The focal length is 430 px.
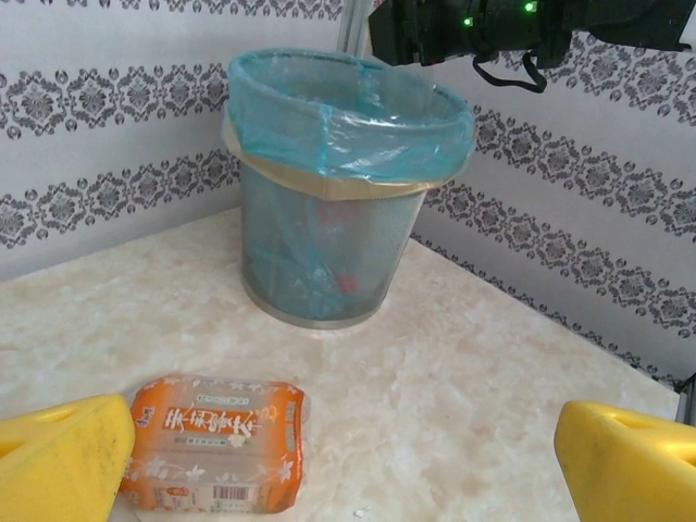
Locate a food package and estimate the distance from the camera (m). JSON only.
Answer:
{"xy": [212, 440], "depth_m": 0.329}

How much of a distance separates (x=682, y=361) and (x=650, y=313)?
0.277 ft

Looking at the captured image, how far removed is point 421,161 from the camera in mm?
403

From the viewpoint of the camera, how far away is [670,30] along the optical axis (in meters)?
0.27

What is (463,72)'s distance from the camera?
2.264ft

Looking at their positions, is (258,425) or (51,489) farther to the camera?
(258,425)

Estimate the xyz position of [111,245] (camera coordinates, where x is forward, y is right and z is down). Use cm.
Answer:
(62.8, -33.9, -2.9)

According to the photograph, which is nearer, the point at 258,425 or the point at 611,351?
the point at 258,425

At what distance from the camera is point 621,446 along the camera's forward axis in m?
0.07

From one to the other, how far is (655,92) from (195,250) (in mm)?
662

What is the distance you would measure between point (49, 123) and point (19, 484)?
553 mm

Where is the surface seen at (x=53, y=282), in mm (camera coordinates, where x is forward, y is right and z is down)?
(538, -364, 22)

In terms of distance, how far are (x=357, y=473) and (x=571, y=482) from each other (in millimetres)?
359

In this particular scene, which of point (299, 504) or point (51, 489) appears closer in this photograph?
point (51, 489)

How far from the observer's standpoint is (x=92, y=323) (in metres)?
0.50

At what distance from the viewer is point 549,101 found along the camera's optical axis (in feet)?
2.05

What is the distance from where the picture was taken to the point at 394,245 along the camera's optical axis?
497 mm

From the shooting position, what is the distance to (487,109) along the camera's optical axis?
0.69 m
